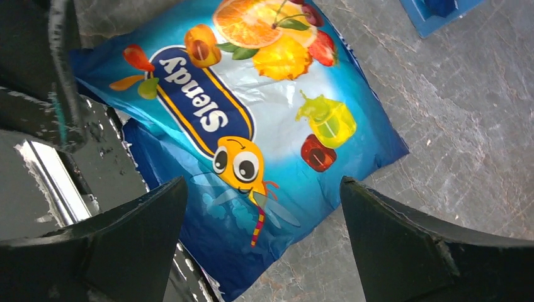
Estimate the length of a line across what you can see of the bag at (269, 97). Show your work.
Real size ≈ 16.2 cm
Endpoints: (146, 180), (346, 46)
Size in the image = √((346 − 146)² + (180 − 46)²) = 241 px
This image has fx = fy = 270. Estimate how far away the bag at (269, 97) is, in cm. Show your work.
Depth = focal length × real size / size in the image = 270 × 16.2 / 241 = 18.1 cm
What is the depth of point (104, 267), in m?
0.074
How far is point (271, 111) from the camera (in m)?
0.169
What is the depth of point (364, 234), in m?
0.115
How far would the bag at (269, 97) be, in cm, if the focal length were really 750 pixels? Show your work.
Depth = focal length × real size / size in the image = 750 × 16.2 / 241 = 50.4 cm
